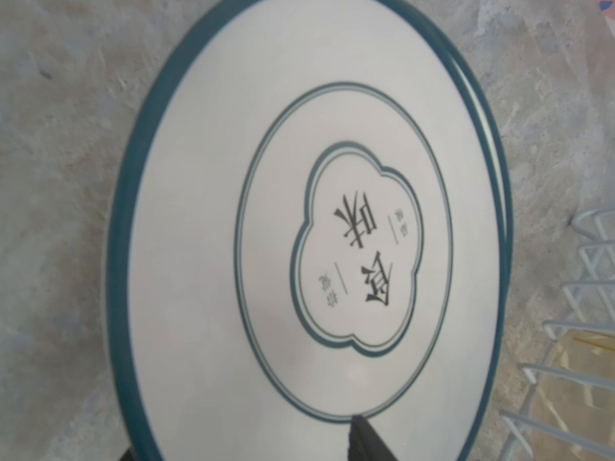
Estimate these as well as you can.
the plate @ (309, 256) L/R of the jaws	Right
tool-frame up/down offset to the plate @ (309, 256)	26 mm up
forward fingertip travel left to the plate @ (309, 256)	48 mm
